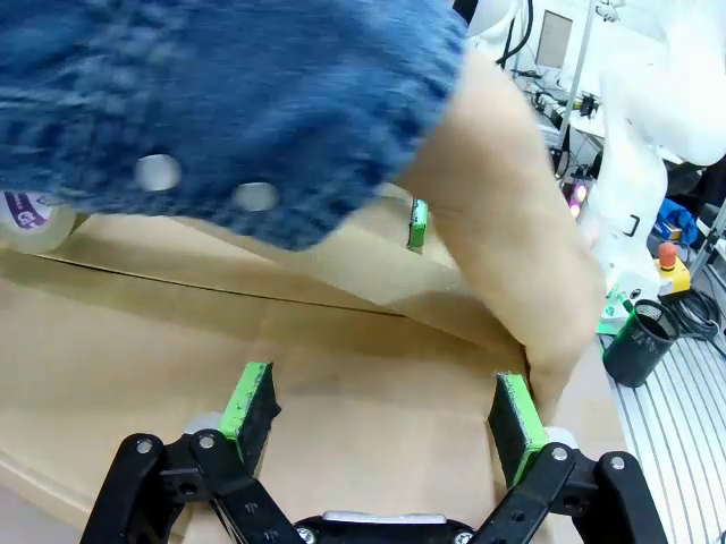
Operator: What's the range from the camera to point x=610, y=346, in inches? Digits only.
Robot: 20.2
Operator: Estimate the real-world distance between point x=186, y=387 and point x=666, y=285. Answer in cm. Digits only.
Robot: 75.4
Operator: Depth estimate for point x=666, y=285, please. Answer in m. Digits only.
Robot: 0.592
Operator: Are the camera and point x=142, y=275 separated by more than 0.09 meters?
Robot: yes
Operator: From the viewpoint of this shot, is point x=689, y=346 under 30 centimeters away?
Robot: no
